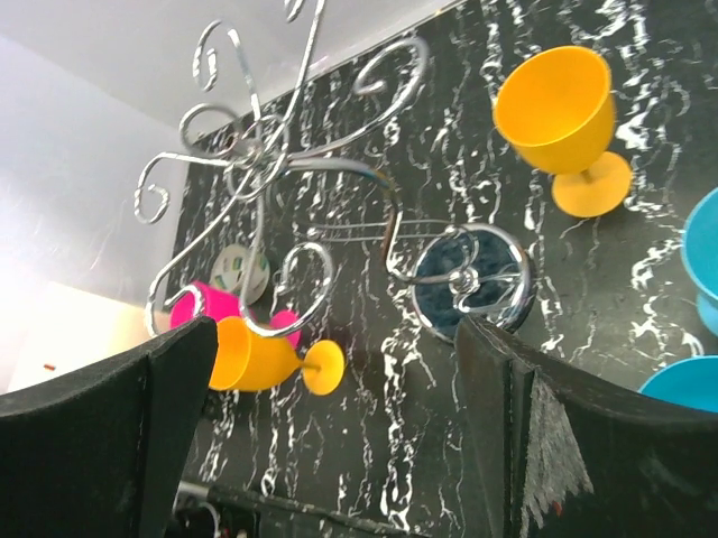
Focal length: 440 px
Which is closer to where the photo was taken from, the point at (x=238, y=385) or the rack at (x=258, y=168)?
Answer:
the rack at (x=258, y=168)
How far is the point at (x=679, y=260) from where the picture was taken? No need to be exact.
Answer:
approximately 393 mm
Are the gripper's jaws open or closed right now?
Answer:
The gripper is open, with a wide gap between its two dark fingers.
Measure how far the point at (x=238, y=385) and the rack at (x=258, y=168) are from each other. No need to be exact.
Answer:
approximately 282 mm
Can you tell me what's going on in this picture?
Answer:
A gripper with two dark fingers is over a dark marbled surface holding a curly silver metal stand and several colourful plastic cups with stems.
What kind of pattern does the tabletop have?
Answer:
Dark marble with pale veins
